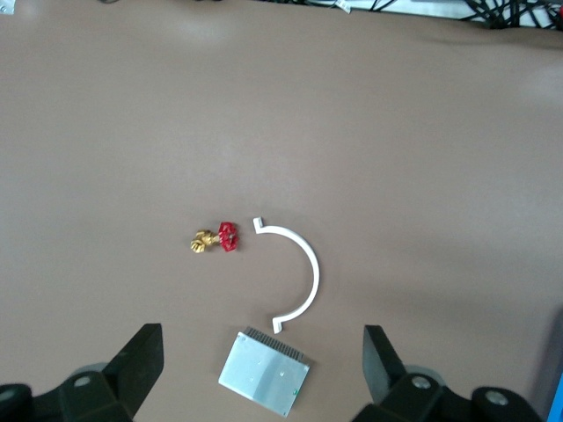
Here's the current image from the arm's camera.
Input: How far ahead of your fingertips is the red-handled valve seen at (216, 238), counting only the way the gripper faces? In inches, please.
Output: about 16.6 in
Input: What forward advance puts the fingertips level with the grey metal box seen at (264, 373)? In inches, please.
Output: about 15.0 in
Input: How far apart are the fingertips and the white curved bracket seen at (316, 272)? In inches, please.
Output: about 16.1 in
Input: what sideways move puts the gripper in line with the red-handled valve seen at (216, 238)? In inches, please.
Output: 4.2 in left
